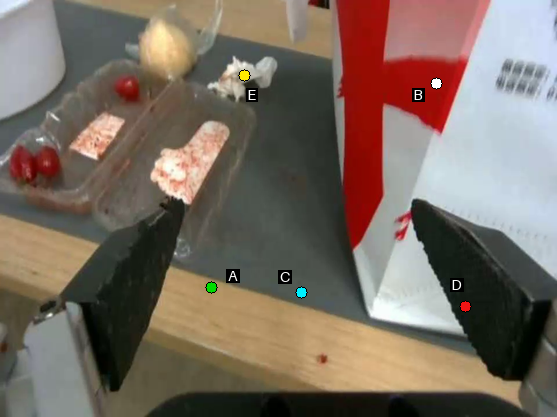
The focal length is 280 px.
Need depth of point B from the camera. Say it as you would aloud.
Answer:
sixteen centimetres
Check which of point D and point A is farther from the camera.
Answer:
point A
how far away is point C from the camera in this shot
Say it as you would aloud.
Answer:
twenty-six centimetres
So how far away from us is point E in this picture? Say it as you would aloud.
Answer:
forty-three centimetres
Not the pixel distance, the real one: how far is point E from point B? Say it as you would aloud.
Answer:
thirty-two centimetres
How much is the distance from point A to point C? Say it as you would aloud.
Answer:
eight centimetres
